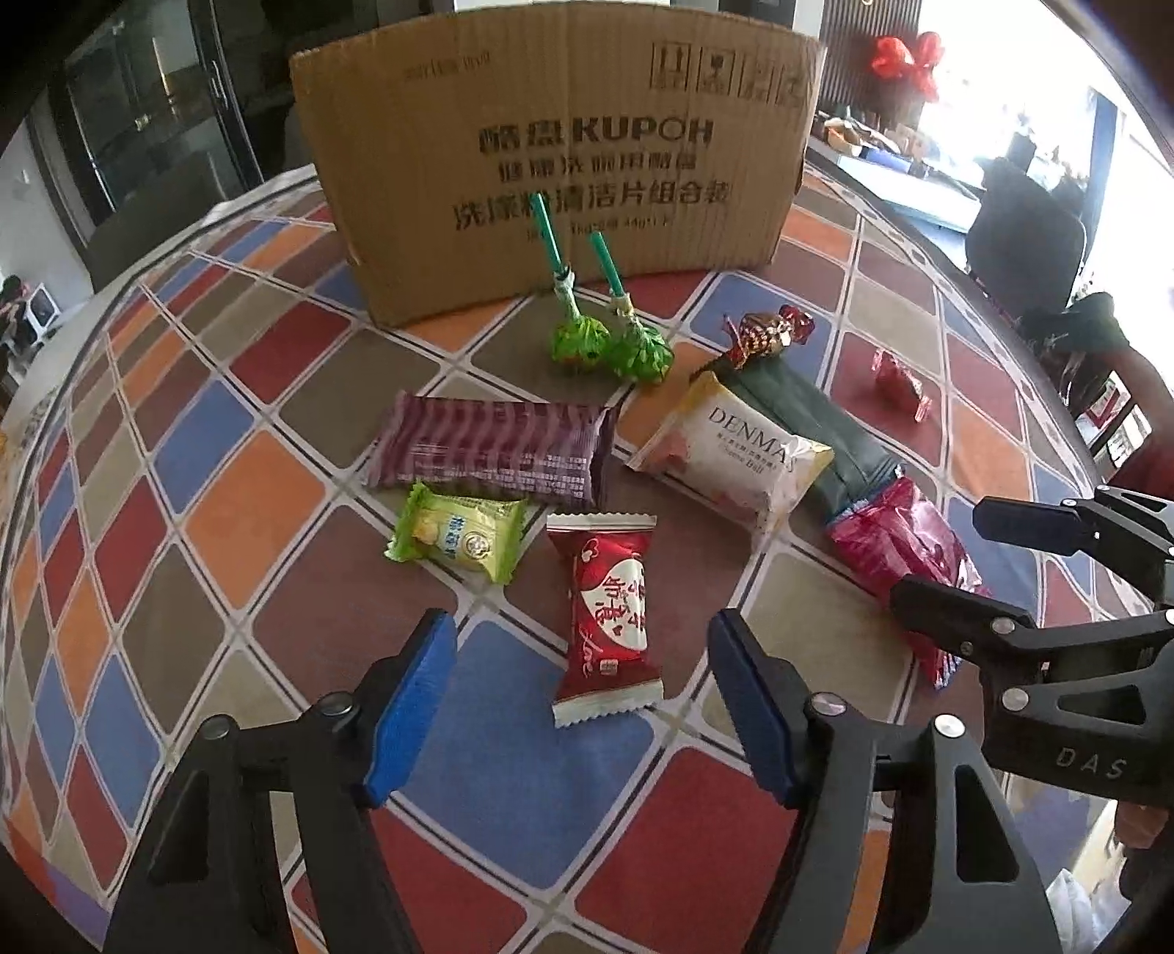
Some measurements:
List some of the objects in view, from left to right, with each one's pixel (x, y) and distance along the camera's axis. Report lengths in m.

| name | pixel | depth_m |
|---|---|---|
| yellow green candy packet | [486, 535] | 0.142 |
| purple striped snack packet | [553, 453] | 0.161 |
| green wrapped lollipop | [580, 341] | 0.171 |
| red candy packet | [609, 671] | 0.117 |
| green wrapped lollipop | [640, 353] | 0.167 |
| beige snack packet | [756, 471] | 0.135 |
| small red wrapped candy | [757, 335] | 0.166 |
| red candy packet | [891, 536] | 0.133 |
| small red wrapped candy | [897, 383] | 0.173 |

